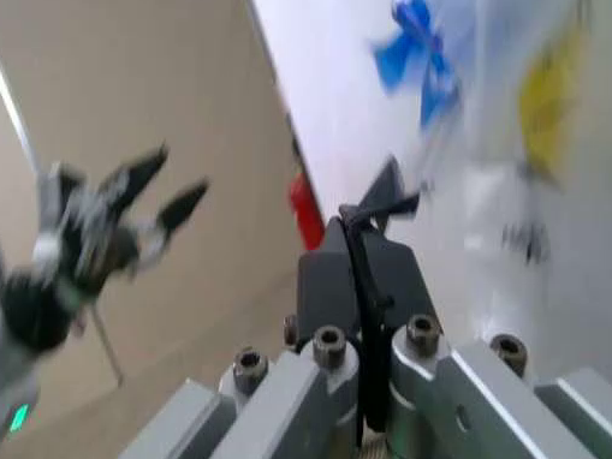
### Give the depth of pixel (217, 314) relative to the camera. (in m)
2.40 m

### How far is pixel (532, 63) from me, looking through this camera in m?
0.34 m

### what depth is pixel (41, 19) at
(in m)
2.02 m

